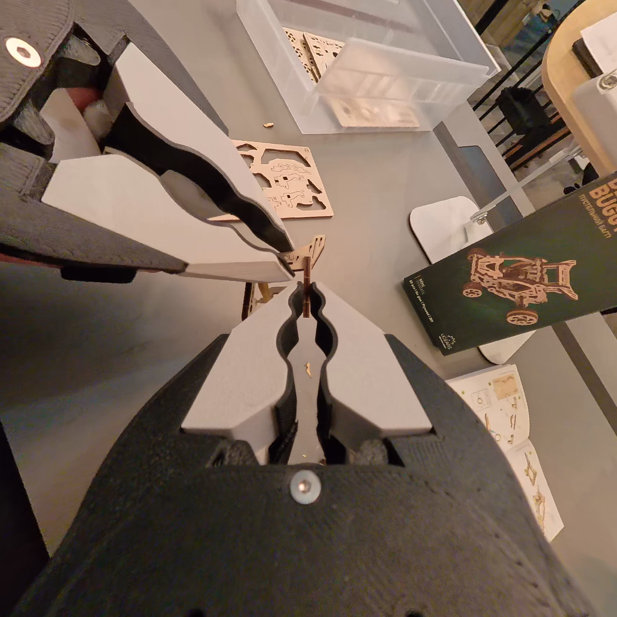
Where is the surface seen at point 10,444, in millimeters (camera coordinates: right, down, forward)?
(-162, 74, 140)

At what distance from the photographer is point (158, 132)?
9.2 centimetres

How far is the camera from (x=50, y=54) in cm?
6.9

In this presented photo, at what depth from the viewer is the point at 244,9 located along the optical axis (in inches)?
11.42

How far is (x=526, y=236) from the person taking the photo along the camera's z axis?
22.1cm

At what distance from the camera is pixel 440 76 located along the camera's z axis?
1.006 feet

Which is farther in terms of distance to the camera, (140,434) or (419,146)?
(419,146)

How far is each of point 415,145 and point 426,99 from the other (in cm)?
6.4

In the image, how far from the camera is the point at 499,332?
9.52 inches

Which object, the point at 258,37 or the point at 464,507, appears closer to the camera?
the point at 464,507

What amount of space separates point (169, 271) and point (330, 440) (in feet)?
0.59

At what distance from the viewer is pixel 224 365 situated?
8.1cm

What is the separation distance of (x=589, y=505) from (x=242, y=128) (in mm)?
591

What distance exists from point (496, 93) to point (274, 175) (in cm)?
341.8

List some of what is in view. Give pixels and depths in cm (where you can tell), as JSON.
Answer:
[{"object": "partly built wooden assembly", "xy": [254, 300], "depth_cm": 16.1}, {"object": "clear bin", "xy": [367, 60]}]

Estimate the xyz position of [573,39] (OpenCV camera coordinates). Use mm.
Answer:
(222, -225, 216)

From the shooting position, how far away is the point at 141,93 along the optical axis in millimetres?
89

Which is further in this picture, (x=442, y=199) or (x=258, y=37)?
(x=442, y=199)
